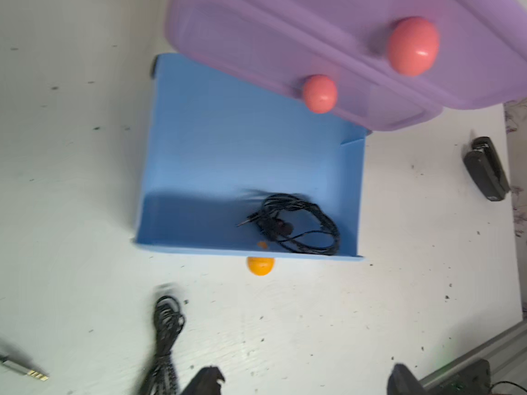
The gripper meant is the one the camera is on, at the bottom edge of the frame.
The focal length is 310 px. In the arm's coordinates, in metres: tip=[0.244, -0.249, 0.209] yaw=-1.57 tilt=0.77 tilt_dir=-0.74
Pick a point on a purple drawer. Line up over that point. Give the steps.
Purple drawer: pixel (221, 30)
Where the gripper would land: (177, 283)
Gap right in the image ≈ -0.004 m
Gap up in the image ≈ 0.144 m
Image right, in the arm's axes = (cos(yaw), sin(yaw)) = (cos(-1.57), sin(-1.57)) = (0.001, -1.000)
Image up, in the arm's axes = (-sin(yaw), cos(yaw)) = (1.000, 0.001)
Move = gap right * image right + gap up * image up = -0.004 * (0.001, -1.000) + 0.144 * (1.000, 0.001) = (0.144, 0.004) m
Target = tip + move = (0.244, -0.249) + (0.144, 0.004) = (0.388, -0.245) m
Distance to move = sqrt(0.144^2 + 0.004^2) = 0.144 m
Lined up before moving (within 0.02 m)? 0.144 >= 0.02, so no
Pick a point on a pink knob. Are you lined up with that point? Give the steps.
Pink knob: pixel (413, 42)
Where the gripper would land: (177, 283)
Gap right in the image ≈ 0.062 m
Gap up in the image ≈ 0.123 m
Image right, in the arm's axes = (cos(yaw), sin(yaw)) = (cos(-1.57), sin(-1.57)) = (0.001, -1.000)
Image up, in the arm's axes = (-sin(yaw), cos(yaw)) = (1.000, 0.001)
Move = gap right * image right + gap up * image up = 0.062 * (0.001, -1.000) + 0.123 * (1.000, 0.001) = (0.123, -0.062) m
Target = tip + move = (0.244, -0.249) + (0.123, -0.062) = (0.367, -0.311) m
Distance to move = sqrt(0.123^2 + (-0.062)^2) = 0.138 m
Lined up (within 0.02 m)? 0.138 >= 0.02, so no
